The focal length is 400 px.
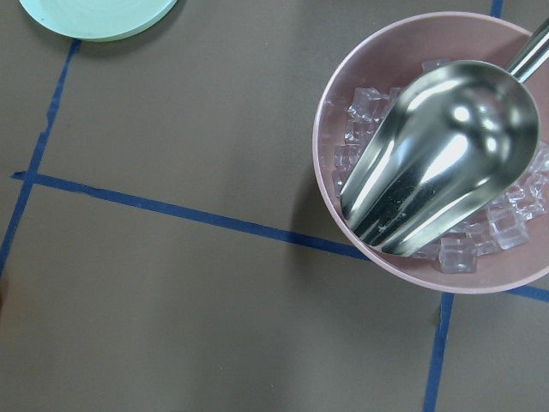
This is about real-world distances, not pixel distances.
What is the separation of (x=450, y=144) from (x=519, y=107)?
0.05 m

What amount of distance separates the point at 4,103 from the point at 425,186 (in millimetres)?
403

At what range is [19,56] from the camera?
40.1cm

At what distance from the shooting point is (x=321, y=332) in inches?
13.74

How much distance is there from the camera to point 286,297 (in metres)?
0.35

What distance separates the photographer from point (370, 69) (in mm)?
308

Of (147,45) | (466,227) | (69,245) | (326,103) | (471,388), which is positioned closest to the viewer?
(326,103)

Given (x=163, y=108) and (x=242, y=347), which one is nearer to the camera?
(x=242, y=347)

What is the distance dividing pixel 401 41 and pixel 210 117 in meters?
0.18

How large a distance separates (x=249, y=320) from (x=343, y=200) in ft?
0.46

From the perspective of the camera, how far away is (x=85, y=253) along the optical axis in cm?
36.7

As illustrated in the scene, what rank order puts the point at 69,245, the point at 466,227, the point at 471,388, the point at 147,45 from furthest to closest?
the point at 147,45 > the point at 69,245 > the point at 471,388 > the point at 466,227

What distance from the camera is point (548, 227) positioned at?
0.970 feet

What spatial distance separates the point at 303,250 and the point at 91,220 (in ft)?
0.66

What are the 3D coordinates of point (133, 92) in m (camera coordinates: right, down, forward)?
(-0.139, -0.111, 0.390)

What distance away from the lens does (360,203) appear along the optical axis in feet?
0.97

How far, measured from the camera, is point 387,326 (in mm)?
348

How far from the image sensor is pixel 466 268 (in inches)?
11.95

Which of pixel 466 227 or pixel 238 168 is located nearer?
pixel 466 227

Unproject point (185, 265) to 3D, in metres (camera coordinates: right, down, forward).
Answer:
(-0.081, 0.056, 0.362)

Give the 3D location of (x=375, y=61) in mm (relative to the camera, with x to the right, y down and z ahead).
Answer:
(77, -110, 304)

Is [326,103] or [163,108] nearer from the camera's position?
[326,103]

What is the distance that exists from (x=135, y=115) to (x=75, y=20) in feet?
0.39
